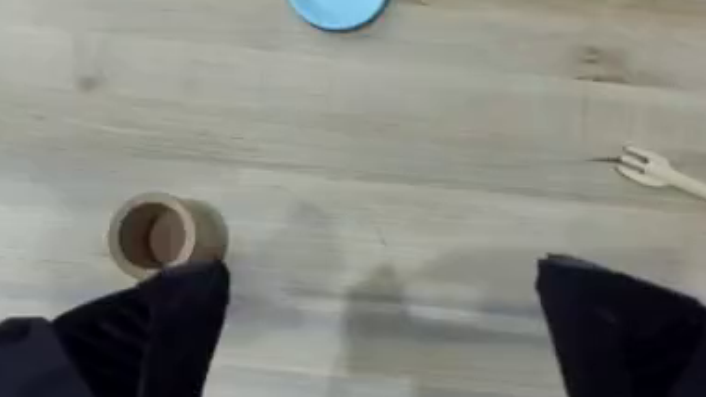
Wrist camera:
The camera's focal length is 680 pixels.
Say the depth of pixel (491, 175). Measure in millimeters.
501 millimeters
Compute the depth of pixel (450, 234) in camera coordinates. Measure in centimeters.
49.7 centimeters
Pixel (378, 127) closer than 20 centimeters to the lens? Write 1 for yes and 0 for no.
0
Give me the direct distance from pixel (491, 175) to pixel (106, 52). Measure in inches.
11.9 inches
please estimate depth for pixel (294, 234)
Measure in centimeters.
50.2 centimeters
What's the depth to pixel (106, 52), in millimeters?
524 millimeters
